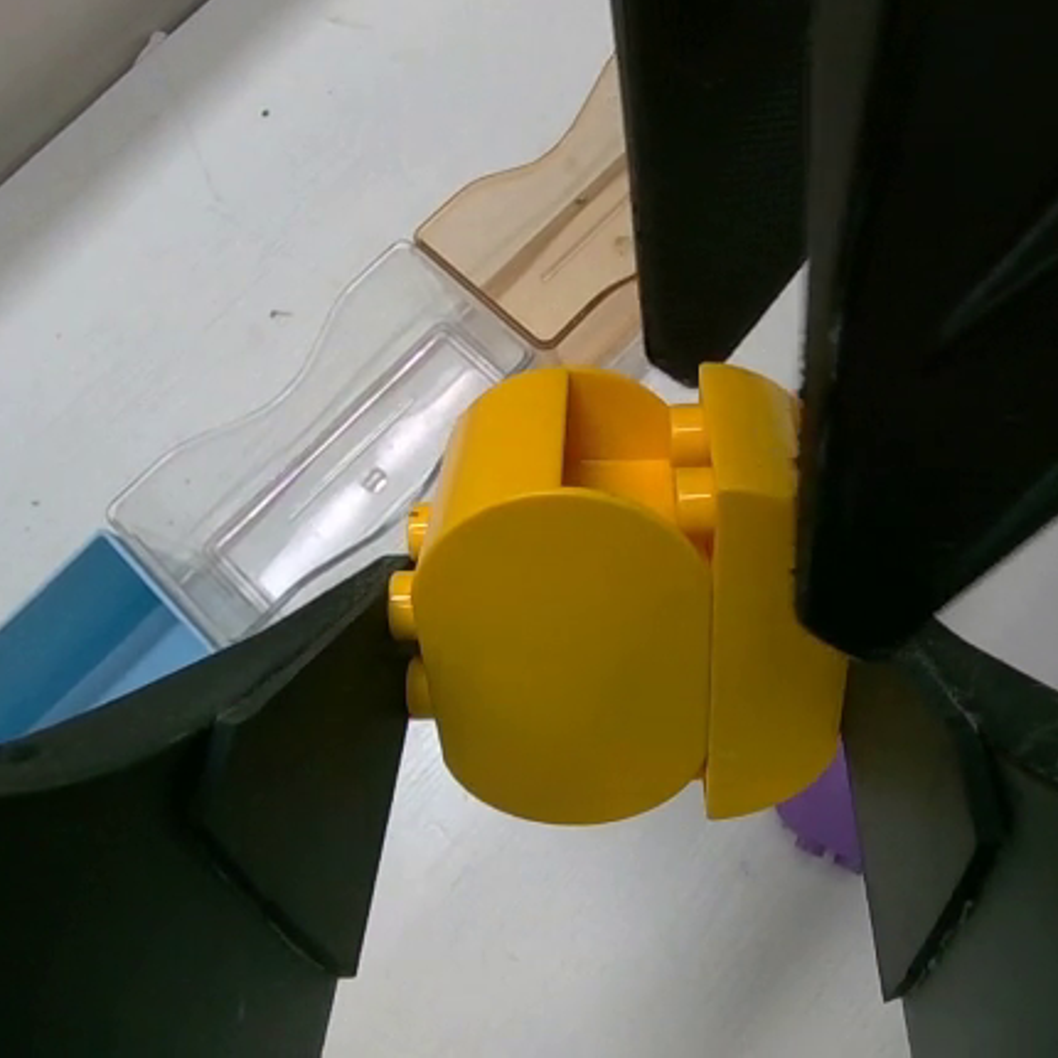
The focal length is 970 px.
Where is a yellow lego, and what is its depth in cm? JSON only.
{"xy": [596, 616], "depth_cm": 12.2}
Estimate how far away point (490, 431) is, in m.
0.13
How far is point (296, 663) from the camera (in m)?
0.10
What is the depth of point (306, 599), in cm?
42.0
